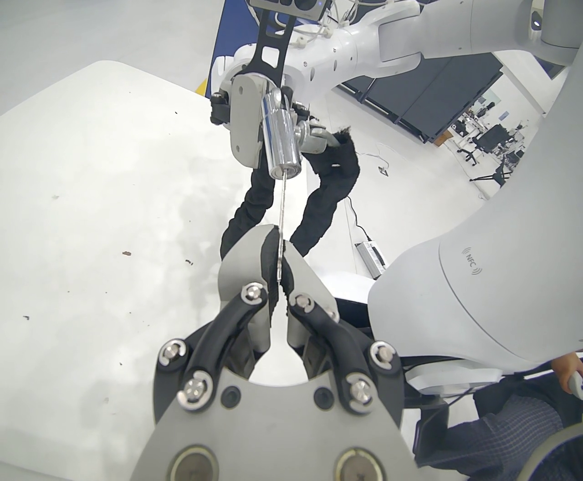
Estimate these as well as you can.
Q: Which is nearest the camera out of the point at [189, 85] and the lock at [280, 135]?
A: The lock at [280, 135]
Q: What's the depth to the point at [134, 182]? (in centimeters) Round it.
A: 36 centimeters
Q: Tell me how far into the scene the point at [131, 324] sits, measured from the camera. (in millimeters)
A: 252 millimeters
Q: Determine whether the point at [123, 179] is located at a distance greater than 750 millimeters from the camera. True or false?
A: False
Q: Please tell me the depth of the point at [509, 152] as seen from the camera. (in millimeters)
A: 4126 millimeters
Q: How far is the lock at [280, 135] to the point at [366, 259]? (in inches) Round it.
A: 56 inches
